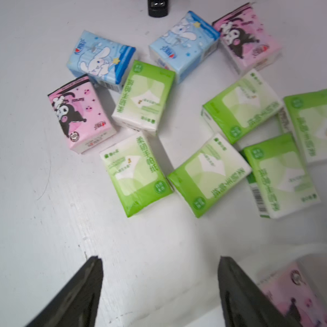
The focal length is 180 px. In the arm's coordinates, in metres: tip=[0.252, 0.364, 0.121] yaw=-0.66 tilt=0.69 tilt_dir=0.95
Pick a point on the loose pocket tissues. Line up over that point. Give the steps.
Loose pocket tissues: at (208, 175)
Spot straight below the gripper: (160, 235)
Gap right in the picture ~ 0.050 m
Gap up in the picture ~ 0.059 m
Picture right, in the arm's axes = (cos(yaw), sin(yaw)) = (cos(-0.66), sin(-0.66)) = (0.790, -0.613)
Picture up, in the arm's axes = (-sin(yaw), cos(yaw)) = (0.613, 0.790)
Move = gap right * picture right + gap up * picture up = 0.050 * (0.790, -0.613) + 0.059 * (0.613, 0.790) = (0.076, 0.016) m
Target = tip + move = (0.252, 0.364) + (0.076, 0.016) = (0.328, 0.380) m
Distance to move = sqrt(0.076**2 + 0.016**2) = 0.078 m
Lined up before the move (within 0.02 m)? 0.078 >= 0.02, so no
